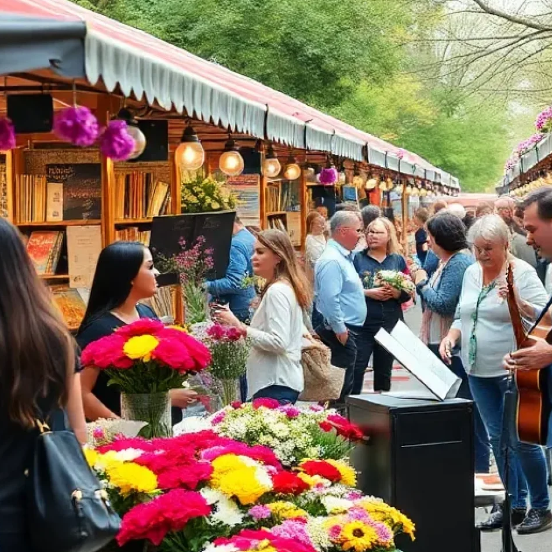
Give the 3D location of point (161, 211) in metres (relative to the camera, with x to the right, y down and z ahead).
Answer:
(-0.86, -0.48, 10.66)

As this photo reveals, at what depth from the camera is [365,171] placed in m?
22.9

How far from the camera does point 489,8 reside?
19164 millimetres

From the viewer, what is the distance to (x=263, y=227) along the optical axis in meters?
14.8

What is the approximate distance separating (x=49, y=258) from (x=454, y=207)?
6.37 meters

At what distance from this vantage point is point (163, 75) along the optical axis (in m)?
6.86

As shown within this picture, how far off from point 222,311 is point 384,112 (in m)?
38.7

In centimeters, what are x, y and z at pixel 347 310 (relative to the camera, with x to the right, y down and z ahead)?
(65, 31, 1268)

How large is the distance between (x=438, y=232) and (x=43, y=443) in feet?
23.0

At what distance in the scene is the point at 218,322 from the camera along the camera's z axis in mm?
8453

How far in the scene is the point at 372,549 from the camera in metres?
6.01

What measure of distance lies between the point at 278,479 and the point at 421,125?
50554mm

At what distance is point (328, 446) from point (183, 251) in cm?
282

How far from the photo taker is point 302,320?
8922mm

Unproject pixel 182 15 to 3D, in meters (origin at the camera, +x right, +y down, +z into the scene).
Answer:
(-1.79, -5.02, 27.34)

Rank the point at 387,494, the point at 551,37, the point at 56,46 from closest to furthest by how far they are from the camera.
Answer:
the point at 56,46 < the point at 387,494 < the point at 551,37

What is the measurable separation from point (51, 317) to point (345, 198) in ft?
77.7

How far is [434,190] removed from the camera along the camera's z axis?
1548 inches

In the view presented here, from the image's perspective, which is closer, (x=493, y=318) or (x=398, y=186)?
(x=493, y=318)

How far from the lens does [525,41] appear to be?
19.7 meters

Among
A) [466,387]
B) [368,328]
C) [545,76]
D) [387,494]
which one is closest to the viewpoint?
[387,494]

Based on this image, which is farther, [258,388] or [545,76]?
[545,76]

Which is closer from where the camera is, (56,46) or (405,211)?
(56,46)
